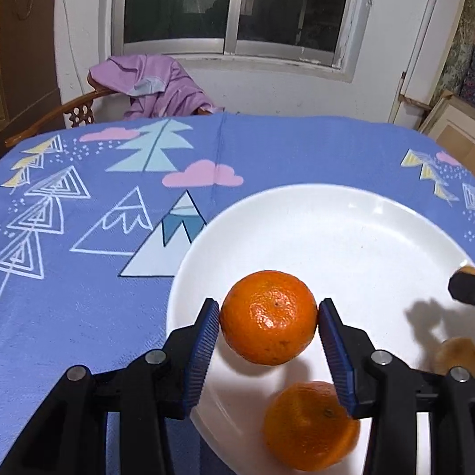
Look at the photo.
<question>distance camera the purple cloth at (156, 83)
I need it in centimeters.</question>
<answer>72.7cm</answer>
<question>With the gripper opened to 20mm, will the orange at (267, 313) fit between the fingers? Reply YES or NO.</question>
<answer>NO</answer>
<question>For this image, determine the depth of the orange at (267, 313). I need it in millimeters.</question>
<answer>108mm</answer>
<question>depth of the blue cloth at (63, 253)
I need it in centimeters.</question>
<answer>19.1cm</answer>
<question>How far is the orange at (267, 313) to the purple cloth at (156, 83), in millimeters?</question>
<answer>890mm</answer>
